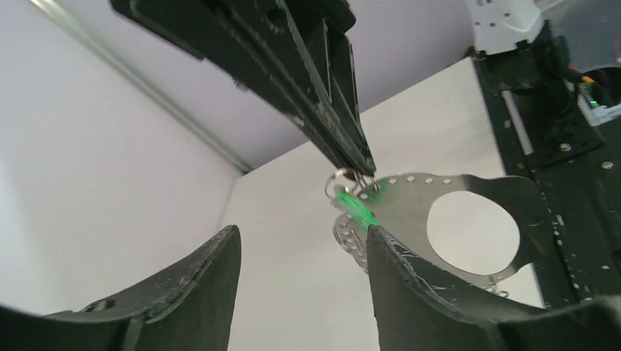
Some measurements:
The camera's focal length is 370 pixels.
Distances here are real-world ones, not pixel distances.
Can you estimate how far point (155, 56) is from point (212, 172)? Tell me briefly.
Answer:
Best guess: 13.2 inches.
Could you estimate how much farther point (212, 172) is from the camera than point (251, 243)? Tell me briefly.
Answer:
My estimate is 8.5 inches.
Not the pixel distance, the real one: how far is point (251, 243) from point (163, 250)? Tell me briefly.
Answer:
roughly 8.2 inches
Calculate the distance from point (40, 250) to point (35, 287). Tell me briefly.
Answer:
Around 2.6 inches.
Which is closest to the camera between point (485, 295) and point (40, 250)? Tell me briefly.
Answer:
Going with point (485, 295).
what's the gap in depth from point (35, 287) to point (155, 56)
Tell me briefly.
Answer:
Estimated 11.1 inches.
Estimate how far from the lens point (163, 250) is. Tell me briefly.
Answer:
Roughly 33.6 inches.
